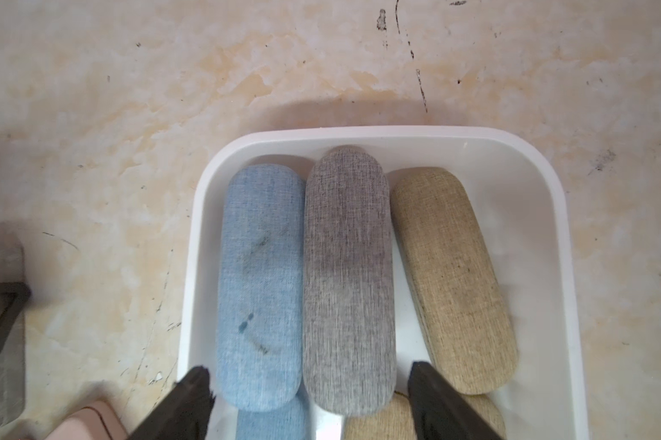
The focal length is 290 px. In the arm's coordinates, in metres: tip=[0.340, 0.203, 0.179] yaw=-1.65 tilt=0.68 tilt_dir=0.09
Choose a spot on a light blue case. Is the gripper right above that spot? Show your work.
Light blue case: at (263, 221)
Spot straight below the gripper: (326, 342)
Offset right in the image ≈ -0.045 m
Offset up in the image ≈ 0.076 m
Image right, in the arm's axes = (cos(yaw), sin(yaw)) = (cos(-1.65), sin(-1.65)) = (-0.079, -0.997)
Image up, in the arm's axes = (-sin(yaw), cos(yaw)) = (0.997, -0.079)
Move = offset right × image right + offset up × image up = -0.045 × (-0.079, -0.997) + 0.076 × (0.997, -0.079) = (0.079, 0.039) m
Goal = tip + move = (0.340, 0.203) + (0.079, 0.039) = (0.419, 0.242) m
Distance to move = √(0.079² + 0.039²) = 0.088 m
Lined up (within 0.02 m)? 0.088 ≥ 0.02, so no
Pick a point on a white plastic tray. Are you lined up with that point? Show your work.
White plastic tray: at (507, 176)
Spot straight below the gripper: (326, 342)
Offset right in the image ≈ 0.133 m
Offset up in the image ≈ 0.109 m
Image right, in the arm's axes = (cos(yaw), sin(yaw)) = (cos(-1.65), sin(-1.65)) = (-0.079, -0.997)
Image up, in the arm's axes = (-sin(yaw), cos(yaw)) = (0.997, -0.079)
Move = offset right × image right + offset up × image up = 0.133 × (-0.079, -0.997) + 0.109 × (0.997, -0.079) = (0.098, -0.141) m
Goal = tip + move = (0.340, 0.203) + (0.098, -0.141) = (0.438, 0.062) m
Distance to move = √(0.098² + (-0.141)²) = 0.172 m
Lined up (within 0.02 m)? 0.172 ≥ 0.02, so no
